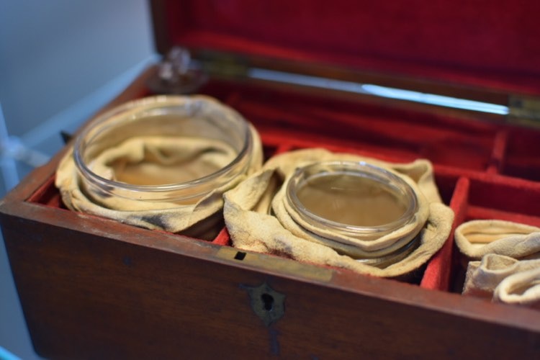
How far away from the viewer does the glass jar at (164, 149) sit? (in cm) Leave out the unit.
40
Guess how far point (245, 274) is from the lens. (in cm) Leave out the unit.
32
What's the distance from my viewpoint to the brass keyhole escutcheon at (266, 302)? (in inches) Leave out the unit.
13
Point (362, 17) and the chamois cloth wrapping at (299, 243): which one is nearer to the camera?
chamois cloth wrapping at (299, 243)
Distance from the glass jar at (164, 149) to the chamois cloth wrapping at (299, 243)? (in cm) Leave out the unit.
9
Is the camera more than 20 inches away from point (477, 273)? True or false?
False.
